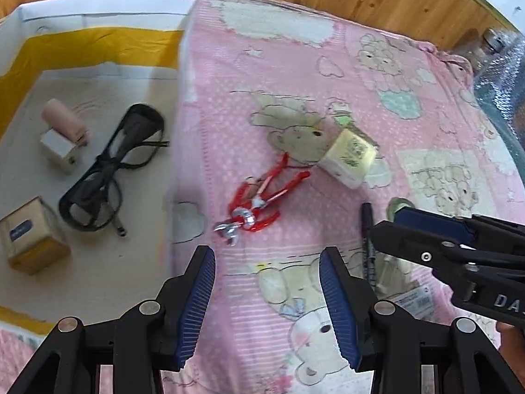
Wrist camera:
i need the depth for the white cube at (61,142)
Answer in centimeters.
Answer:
23.3 cm.
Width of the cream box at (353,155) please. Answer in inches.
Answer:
2.2 in.
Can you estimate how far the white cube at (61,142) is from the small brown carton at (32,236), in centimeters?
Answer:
10.5 cm.
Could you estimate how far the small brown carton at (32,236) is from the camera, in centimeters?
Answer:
17.2 cm.
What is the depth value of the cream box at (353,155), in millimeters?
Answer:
331 mm.
